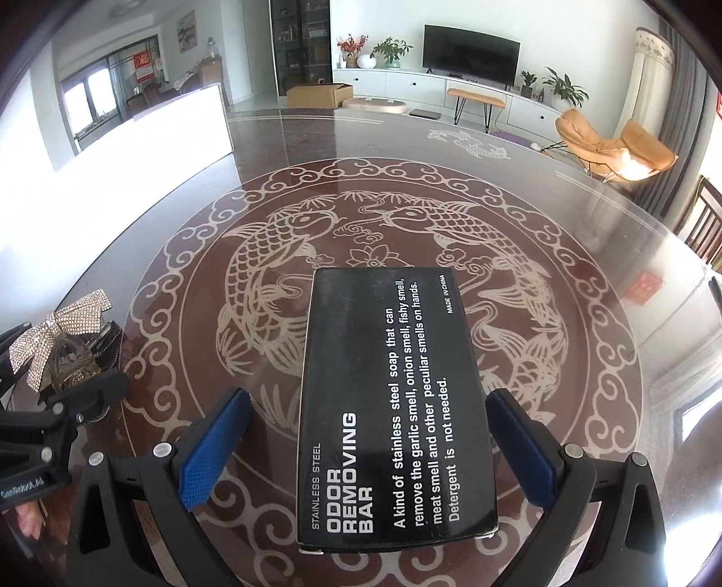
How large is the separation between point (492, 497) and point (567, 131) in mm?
1994

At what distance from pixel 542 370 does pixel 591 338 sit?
0.054 meters

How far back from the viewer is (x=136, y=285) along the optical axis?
159 mm

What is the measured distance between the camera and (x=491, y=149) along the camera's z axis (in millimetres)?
301

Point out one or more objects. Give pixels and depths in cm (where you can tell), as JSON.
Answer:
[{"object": "black box", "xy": [393, 406], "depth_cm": 8.3}, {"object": "round glass table", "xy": [361, 189]}]

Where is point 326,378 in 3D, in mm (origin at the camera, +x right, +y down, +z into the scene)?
(-13, 22, 88)

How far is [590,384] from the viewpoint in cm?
11.6

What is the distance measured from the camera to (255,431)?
4.21 inches

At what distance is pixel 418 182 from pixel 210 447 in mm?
243

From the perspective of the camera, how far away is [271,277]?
0.524ft

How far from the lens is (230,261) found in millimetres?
169

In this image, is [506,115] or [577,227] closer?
[577,227]

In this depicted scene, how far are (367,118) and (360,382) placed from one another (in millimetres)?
425

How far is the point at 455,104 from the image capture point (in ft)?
6.247

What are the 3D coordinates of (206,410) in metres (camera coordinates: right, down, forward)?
(-0.076, 0.048, 0.111)

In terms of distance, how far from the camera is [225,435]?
0.269 feet

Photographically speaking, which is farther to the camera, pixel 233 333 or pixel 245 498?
pixel 233 333

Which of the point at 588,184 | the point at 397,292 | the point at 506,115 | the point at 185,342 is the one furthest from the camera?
the point at 506,115
